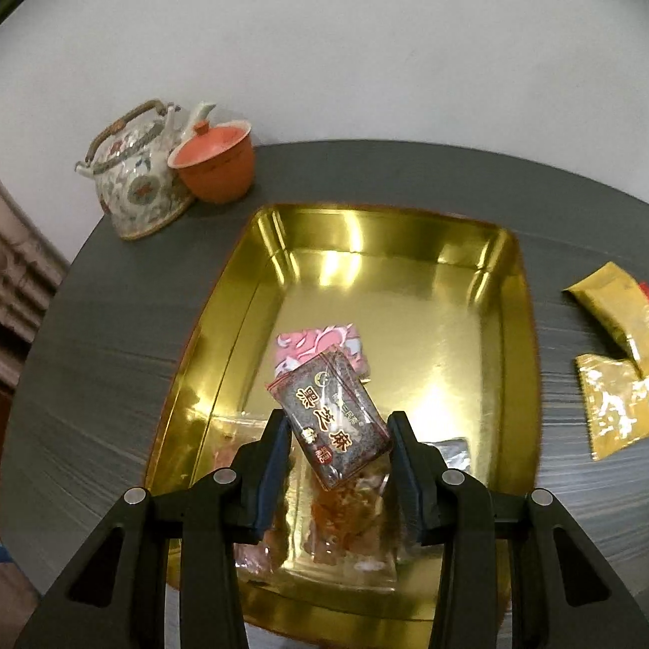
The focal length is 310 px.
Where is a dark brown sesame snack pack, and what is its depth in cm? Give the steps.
Position in the image: (329, 417)
Endpoints: (303, 364), (362, 468)
Apparent span = √((362 - 303)² + (468 - 364)²) = 120 px
Actual span ≈ 4.5 cm
Depth = focal length · actual span / apparent span = 310 · 4.5 / 120 = 11.6 cm
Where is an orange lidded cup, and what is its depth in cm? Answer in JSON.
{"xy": [214, 160], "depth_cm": 22.7}
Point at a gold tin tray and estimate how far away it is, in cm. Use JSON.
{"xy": [511, 310], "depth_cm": 16.9}
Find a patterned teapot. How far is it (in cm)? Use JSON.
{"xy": [137, 175], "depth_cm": 23.1}
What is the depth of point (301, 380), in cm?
11.4
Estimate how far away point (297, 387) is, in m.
0.113
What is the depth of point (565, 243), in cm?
22.0
